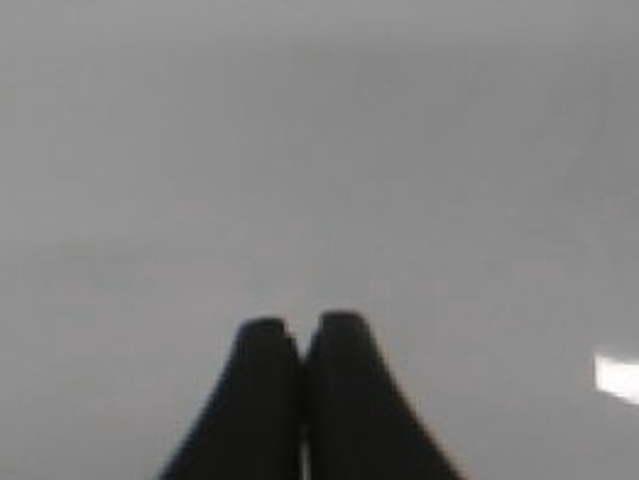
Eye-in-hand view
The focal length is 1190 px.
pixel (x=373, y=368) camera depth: 10.2 centimeters
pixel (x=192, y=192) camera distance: 19.6 centimeters
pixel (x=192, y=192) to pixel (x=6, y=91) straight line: 3.7 centimeters
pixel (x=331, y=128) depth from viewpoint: 19.2 centimeters
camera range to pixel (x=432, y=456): 8.9 centimeters
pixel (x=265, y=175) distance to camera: 19.4 centimeters
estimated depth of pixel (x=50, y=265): 20.0 centimeters
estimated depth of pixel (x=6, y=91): 20.1 centimeters
